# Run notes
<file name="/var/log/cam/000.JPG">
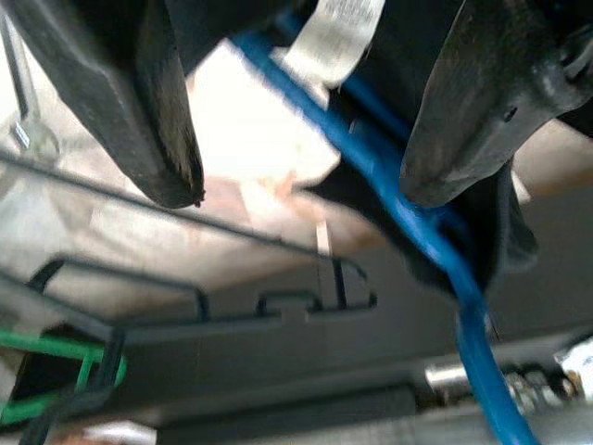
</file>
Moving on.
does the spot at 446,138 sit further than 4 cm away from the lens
Yes.

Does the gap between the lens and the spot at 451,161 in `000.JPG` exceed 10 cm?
No.

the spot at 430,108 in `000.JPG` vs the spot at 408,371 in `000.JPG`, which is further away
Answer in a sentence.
Comparing the spot at 408,371 in `000.JPG` and the spot at 430,108 in `000.JPG`, the more distant object is the spot at 408,371 in `000.JPG`.

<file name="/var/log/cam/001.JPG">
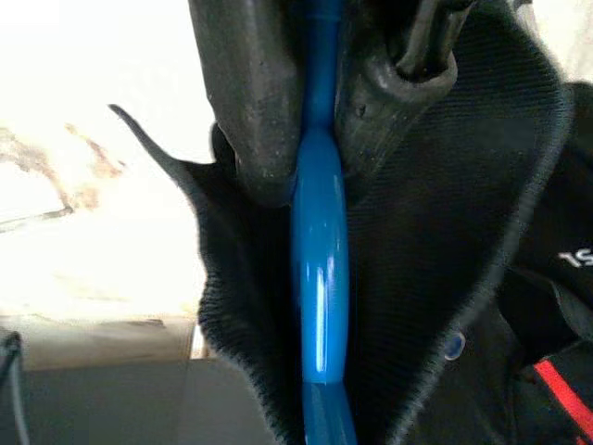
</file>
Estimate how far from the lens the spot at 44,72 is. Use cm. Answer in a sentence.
In camera coordinates, the spot at 44,72 has a depth of 78.5 cm.

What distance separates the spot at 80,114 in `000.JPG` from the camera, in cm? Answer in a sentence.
Looking through the camera, the spot at 80,114 in `000.JPG` is about 6.4 cm away.

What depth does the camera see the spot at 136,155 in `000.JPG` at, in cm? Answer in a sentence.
The picture puts the spot at 136,155 in `000.JPG` at a depth of 6.8 cm.

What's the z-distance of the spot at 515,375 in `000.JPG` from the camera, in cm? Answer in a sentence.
From the lens, the spot at 515,375 in `000.JPG` is about 86.6 cm away.

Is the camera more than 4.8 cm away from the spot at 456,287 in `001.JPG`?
Yes.

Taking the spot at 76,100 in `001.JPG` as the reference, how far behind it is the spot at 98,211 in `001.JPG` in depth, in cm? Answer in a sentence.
The distance from the camera to the spot at 98,211 in `001.JPG` exceeds that to the spot at 76,100 in `001.JPG` by 20.2 cm.

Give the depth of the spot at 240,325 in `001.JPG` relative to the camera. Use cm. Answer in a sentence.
Seen from the camera, the spot at 240,325 in `001.JPG` lies at a depth of 7.8 cm.

